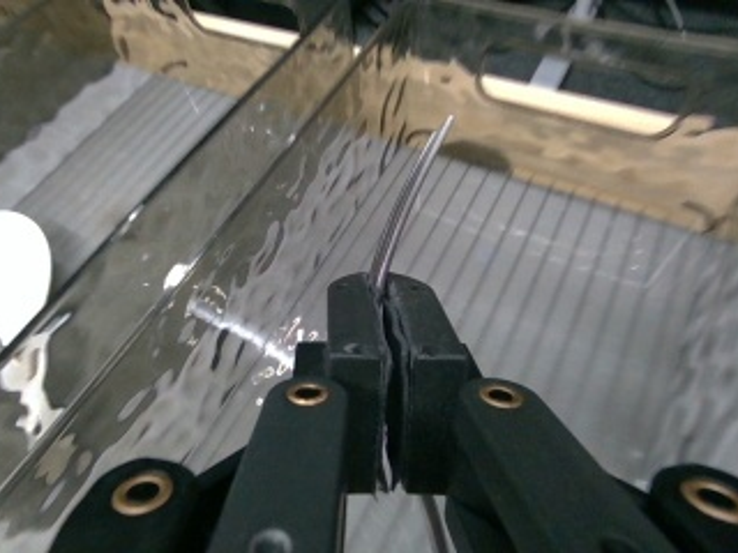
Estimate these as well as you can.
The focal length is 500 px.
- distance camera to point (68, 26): 295 mm
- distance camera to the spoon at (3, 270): 222 mm
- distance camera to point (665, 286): 220 mm
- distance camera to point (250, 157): 205 mm
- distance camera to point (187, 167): 174 mm
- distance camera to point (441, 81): 247 mm
